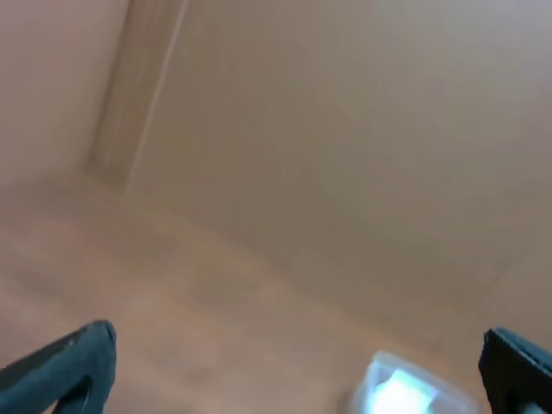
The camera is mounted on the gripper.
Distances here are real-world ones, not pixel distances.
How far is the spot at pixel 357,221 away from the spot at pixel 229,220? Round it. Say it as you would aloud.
eleven inches

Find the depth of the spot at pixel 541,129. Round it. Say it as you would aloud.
twenty-five inches

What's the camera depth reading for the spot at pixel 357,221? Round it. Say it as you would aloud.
thirty-one inches

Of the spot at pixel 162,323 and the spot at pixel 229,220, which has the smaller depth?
the spot at pixel 162,323

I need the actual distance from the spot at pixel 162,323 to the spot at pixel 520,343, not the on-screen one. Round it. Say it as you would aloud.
twenty-three inches

